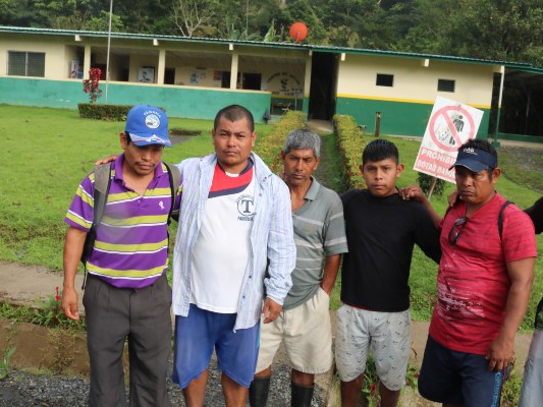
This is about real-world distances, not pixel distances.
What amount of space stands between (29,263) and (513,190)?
29.9ft

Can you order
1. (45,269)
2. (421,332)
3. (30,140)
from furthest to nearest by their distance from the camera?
(30,140)
(45,269)
(421,332)

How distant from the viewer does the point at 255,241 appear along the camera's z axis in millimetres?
2870

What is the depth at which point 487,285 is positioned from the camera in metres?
2.67

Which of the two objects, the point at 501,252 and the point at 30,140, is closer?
the point at 501,252

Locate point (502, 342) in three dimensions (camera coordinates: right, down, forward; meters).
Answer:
(1.05, 0.63, 2.59)

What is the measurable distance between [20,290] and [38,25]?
43.1 m

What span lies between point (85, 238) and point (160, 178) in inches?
18.4

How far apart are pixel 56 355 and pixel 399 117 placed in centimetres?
1774

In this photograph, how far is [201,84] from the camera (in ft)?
84.4

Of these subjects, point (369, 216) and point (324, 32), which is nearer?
point (369, 216)

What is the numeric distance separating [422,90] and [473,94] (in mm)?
1805

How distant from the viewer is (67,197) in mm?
7927

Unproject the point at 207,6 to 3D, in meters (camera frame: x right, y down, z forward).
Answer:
(-4.03, -12.41, 36.66)

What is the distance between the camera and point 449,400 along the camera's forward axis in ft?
9.62

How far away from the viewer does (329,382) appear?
150 inches

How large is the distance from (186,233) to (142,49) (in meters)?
21.5

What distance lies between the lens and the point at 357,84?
805 inches

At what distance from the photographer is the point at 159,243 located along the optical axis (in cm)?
296

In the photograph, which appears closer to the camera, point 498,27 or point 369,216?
point 369,216

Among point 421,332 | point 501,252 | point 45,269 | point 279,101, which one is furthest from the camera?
point 279,101

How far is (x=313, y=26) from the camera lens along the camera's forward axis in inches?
1565

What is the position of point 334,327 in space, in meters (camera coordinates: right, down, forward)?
(0.49, 0.97, 4.51)
